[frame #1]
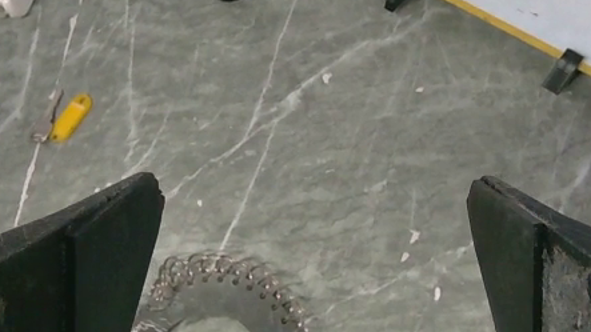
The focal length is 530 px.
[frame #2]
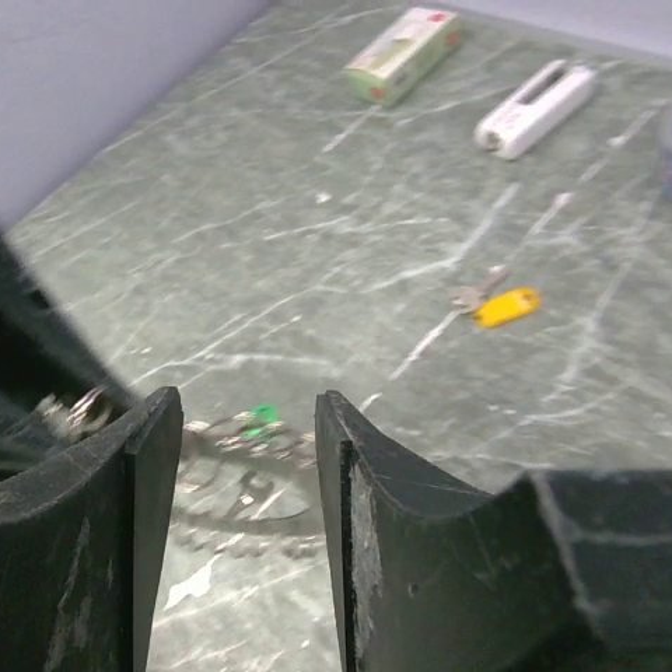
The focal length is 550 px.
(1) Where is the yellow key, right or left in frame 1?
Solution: left
